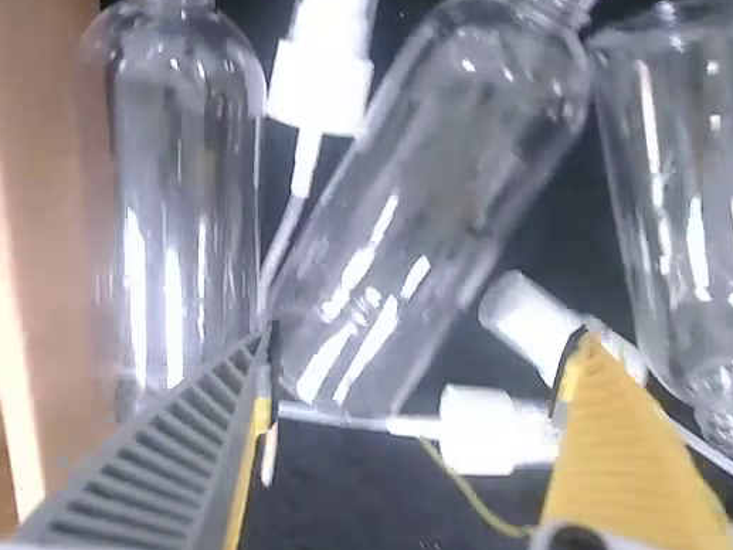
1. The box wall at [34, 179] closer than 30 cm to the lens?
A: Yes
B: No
A
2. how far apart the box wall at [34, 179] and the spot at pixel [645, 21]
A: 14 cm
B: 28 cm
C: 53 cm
A
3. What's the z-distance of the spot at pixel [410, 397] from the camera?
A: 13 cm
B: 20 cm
B
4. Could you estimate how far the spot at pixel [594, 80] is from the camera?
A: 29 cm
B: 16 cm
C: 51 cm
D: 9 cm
B
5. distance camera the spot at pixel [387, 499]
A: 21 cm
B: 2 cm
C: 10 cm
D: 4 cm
A
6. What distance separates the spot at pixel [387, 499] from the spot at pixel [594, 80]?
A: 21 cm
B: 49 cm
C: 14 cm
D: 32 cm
C
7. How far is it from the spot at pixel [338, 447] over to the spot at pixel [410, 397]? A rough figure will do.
3 cm
